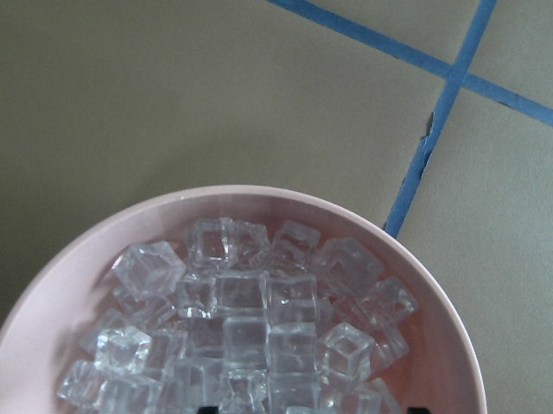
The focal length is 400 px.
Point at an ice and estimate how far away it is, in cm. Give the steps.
Position in the image: (149, 269)
Edges: (130, 245), (169, 294)
Size in the image = sqrt((169 - 130)**2 + (294 - 245)**2) = 63 px
True size ~ 3.1 cm
Distance from the camera = focal length * true size / size in the image = 400 * 3.1 / 63 = 19.7 cm
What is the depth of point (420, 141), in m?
0.261
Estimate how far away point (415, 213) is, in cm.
26.1
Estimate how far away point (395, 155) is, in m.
0.260
